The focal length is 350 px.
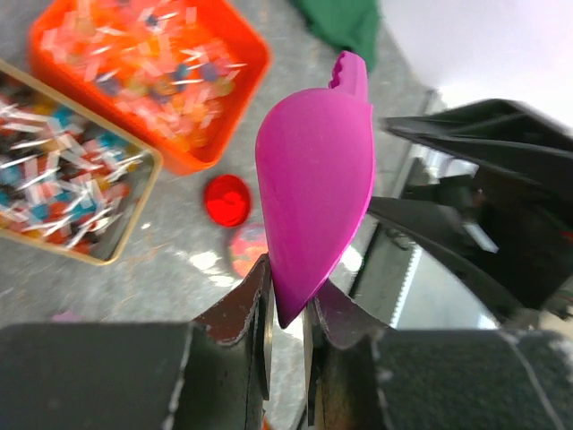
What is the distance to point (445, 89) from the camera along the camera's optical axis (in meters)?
0.807

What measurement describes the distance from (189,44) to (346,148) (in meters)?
0.363

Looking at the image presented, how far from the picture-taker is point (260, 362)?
3.10 inches

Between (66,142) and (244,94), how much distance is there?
7.85 inches

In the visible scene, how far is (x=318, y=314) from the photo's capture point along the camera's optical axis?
0.083 meters

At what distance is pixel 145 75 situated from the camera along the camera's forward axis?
1.219 ft

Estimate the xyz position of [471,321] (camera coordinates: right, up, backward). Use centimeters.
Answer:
(44.7, -26.1, -86.7)

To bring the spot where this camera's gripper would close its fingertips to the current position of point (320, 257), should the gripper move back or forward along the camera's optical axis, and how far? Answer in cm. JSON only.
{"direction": "back", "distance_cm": 3.9}

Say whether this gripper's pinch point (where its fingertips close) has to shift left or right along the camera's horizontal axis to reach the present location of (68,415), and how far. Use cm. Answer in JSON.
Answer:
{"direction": "left", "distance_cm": 1.7}

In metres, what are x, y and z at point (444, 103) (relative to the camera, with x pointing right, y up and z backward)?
(0.366, 0.271, -0.837)

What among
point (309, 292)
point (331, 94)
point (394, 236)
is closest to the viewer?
point (309, 292)

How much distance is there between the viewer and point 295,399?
0.488 metres

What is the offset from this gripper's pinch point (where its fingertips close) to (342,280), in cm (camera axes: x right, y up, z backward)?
(8.3, -8.5, -41.9)

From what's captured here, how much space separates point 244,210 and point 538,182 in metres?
0.325

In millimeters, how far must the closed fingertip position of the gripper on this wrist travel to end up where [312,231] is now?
39

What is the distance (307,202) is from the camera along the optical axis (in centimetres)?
11.8

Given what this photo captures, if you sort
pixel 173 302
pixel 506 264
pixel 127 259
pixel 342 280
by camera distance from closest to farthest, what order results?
1. pixel 506 264
2. pixel 127 259
3. pixel 173 302
4. pixel 342 280

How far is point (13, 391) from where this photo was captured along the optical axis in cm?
3.0

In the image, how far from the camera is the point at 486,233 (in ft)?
0.753

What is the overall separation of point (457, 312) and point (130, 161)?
77.7 centimetres

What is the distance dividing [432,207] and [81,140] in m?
0.311

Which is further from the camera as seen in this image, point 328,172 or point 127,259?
point 127,259

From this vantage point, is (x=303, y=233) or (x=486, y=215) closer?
(x=303, y=233)

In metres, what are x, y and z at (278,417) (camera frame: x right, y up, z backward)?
(-0.017, -0.269, -0.468)

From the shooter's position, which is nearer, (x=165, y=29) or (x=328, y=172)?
(x=328, y=172)

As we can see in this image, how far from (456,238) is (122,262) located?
0.308 m

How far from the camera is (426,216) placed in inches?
9.63
